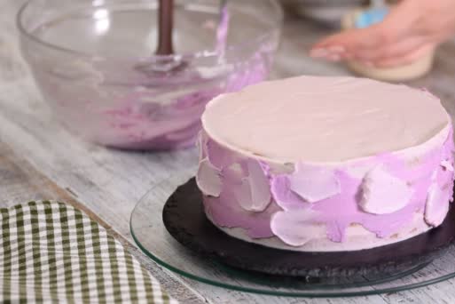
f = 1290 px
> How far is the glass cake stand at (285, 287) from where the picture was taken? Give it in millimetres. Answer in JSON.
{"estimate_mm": 987}
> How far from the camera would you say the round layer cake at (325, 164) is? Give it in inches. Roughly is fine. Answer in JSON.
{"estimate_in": 38}
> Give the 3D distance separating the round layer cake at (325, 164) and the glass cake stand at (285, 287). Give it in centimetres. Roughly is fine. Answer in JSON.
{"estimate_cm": 10}
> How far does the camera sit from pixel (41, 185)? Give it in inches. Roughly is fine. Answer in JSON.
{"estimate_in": 48}
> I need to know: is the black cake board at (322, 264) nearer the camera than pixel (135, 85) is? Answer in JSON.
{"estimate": true}
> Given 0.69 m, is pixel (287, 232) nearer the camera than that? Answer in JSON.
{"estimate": false}
